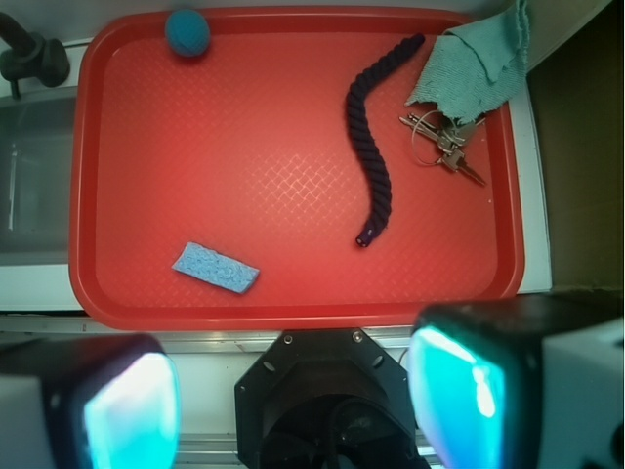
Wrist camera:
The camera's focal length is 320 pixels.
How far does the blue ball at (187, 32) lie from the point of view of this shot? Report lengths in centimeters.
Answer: Somewhere near 28.2 cm.
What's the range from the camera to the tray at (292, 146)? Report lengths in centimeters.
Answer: The depth is 30.7 cm.
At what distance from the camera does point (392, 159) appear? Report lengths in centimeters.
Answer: 30.8 cm or so.
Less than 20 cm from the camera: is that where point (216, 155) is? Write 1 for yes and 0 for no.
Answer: 0
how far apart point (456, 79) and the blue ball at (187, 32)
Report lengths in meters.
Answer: 0.253 m
